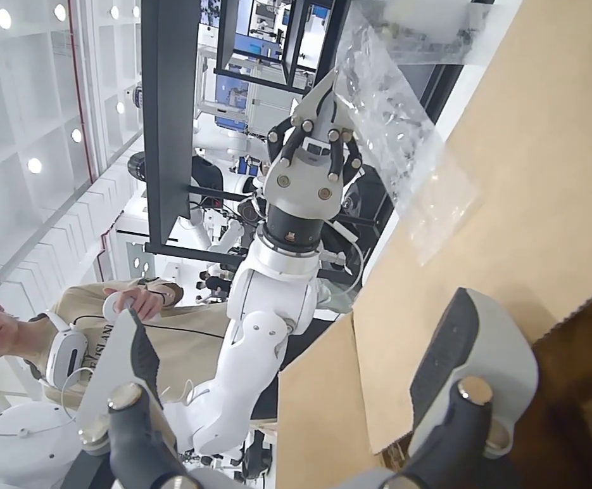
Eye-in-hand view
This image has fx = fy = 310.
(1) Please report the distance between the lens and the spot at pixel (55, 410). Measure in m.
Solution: approx. 0.422 m
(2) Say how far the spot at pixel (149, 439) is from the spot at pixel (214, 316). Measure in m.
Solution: approx. 0.891 m
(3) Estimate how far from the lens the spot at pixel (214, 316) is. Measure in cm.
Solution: approx. 91.1 cm
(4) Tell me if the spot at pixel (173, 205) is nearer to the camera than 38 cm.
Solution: no
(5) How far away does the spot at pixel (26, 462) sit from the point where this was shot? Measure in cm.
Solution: approx. 37.2 cm
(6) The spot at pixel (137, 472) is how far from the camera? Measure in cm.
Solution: approx. 5.8 cm
